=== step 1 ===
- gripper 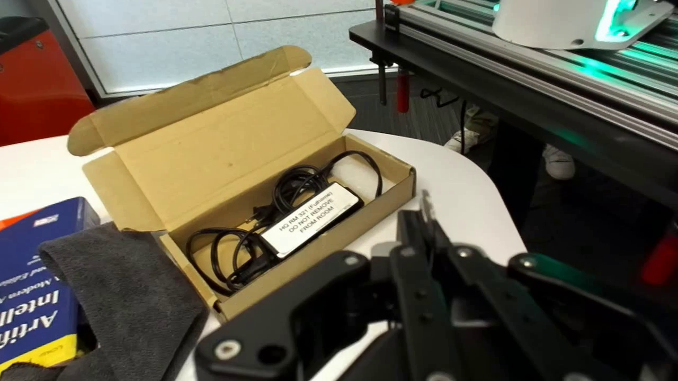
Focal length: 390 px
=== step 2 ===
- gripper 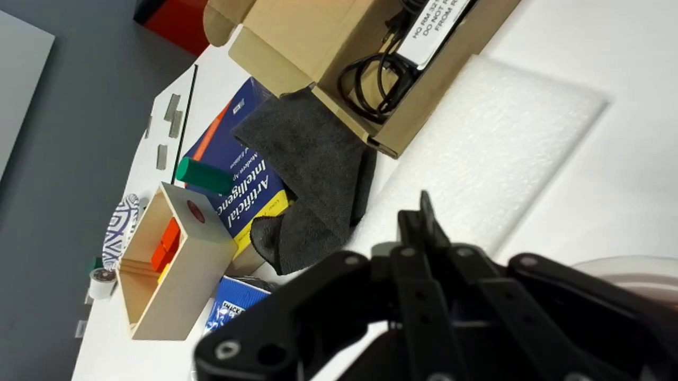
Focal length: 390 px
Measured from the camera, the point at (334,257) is 0.12m away.
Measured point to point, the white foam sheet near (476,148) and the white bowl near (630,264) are 0.15m apart.
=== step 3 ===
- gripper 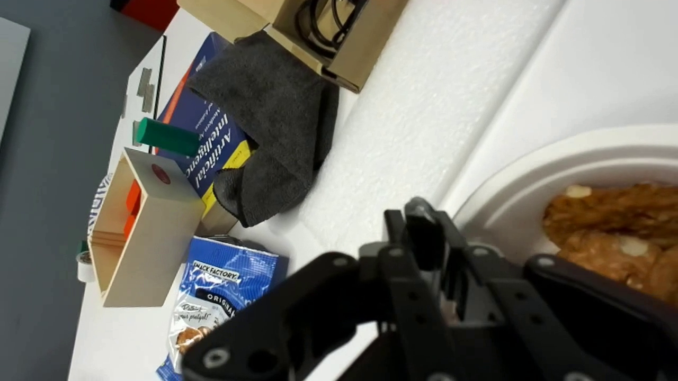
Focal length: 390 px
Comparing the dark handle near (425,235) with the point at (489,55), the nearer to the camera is the dark handle near (425,235).
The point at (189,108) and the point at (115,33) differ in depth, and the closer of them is the point at (189,108).
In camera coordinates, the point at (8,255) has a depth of 1.55m.
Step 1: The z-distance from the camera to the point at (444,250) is 0.13m.
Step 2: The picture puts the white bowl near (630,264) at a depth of 0.18m.
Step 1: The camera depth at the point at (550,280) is 0.11m.
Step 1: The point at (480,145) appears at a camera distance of 1.81m.
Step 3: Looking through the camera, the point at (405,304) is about 0.09m away.
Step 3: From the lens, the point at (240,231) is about 0.44m away.
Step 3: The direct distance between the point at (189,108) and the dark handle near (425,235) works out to 0.44m.
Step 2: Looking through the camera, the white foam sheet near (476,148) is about 0.31m away.
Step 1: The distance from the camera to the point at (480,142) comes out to 1.81m.
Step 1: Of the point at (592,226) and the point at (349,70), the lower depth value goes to the point at (592,226).
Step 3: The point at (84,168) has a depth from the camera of 1.79m.
